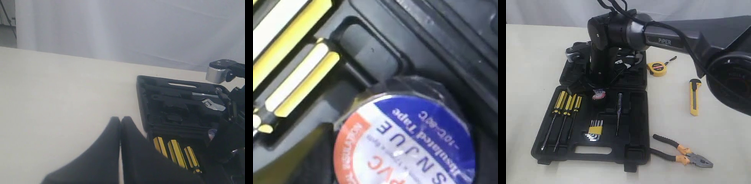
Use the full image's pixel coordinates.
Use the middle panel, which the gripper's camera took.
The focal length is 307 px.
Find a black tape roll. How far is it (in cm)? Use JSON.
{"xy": [405, 161], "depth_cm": 10.8}
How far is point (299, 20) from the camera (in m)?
0.13
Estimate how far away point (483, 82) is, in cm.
12.2
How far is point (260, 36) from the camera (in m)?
0.13
